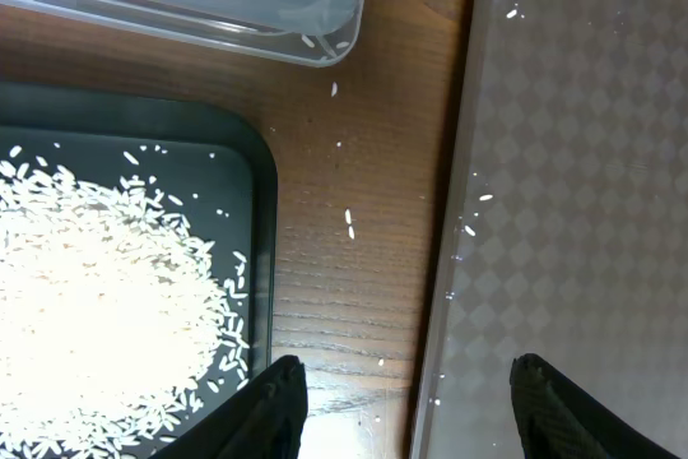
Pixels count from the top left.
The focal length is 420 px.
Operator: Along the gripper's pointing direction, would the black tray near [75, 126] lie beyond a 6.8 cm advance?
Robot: Yes.
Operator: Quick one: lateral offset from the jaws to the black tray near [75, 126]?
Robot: 12.8 cm to the left.
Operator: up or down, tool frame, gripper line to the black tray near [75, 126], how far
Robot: 3.8 cm up.
